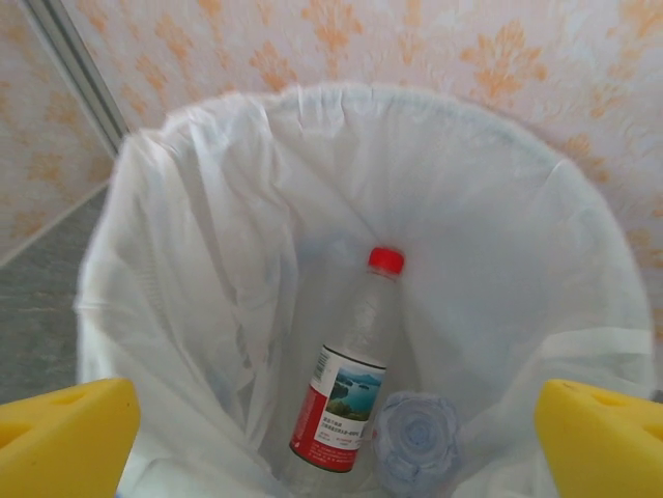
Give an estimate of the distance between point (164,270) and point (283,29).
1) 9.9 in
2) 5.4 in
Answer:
1
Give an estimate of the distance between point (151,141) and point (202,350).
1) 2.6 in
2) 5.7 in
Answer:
2
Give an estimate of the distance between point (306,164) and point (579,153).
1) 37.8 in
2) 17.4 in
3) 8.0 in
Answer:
3
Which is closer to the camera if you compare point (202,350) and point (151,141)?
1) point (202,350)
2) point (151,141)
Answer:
2
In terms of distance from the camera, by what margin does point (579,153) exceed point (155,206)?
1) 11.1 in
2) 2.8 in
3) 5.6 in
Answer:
2
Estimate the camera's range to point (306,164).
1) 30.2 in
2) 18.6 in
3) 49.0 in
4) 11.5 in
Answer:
4
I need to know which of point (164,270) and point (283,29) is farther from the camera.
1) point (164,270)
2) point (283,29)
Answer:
2
